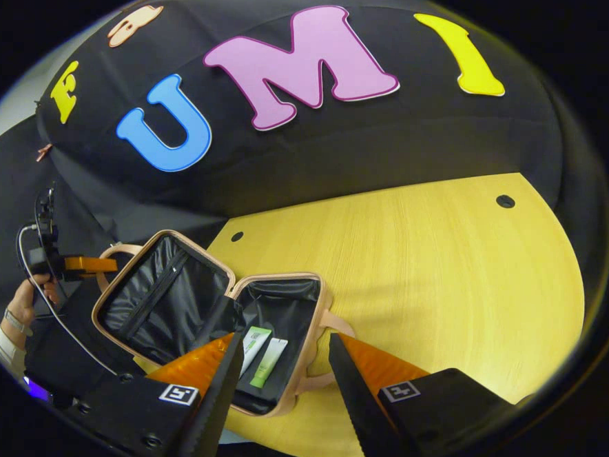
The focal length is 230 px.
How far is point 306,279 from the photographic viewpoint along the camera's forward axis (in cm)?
40.6

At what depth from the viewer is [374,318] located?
14.20 inches

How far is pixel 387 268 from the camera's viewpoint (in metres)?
0.44

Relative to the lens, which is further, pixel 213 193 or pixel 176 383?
pixel 213 193

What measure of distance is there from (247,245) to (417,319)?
1.892 ft

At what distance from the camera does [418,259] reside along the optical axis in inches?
16.69

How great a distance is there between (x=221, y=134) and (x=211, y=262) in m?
0.38

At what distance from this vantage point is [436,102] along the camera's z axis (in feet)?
1.19

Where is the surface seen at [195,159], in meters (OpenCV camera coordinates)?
(-0.315, -0.238, 0.566)

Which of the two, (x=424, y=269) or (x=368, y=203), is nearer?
(x=424, y=269)

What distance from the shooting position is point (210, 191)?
26.96 inches

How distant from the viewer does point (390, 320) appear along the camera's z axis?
13.59 inches

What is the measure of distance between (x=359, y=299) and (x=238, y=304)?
25.9 centimetres

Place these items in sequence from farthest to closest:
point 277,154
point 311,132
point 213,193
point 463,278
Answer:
1. point 213,193
2. point 277,154
3. point 311,132
4. point 463,278

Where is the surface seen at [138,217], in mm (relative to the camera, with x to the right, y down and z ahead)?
(-658, -62, 697)

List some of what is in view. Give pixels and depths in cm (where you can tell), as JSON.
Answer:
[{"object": "yellow table", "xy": [429, 263], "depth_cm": 40.3}, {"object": "light sleeve", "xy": [6, 347]}, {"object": "pink suitcase", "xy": [312, 311]}]

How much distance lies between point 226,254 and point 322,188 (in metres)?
0.41

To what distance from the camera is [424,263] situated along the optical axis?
41.0 cm
